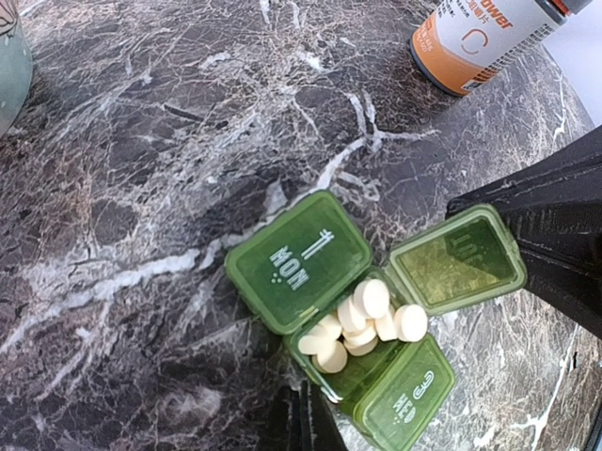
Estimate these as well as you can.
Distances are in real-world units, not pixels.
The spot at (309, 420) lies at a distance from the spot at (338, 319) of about 3.3 cm.
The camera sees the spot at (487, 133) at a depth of 17.7 cm.
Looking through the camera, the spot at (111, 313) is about 9.2 cm away.
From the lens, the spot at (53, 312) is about 8.4 cm away.
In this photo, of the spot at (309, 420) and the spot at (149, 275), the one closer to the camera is the spot at (309, 420).
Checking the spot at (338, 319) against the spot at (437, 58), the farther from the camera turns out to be the spot at (437, 58).
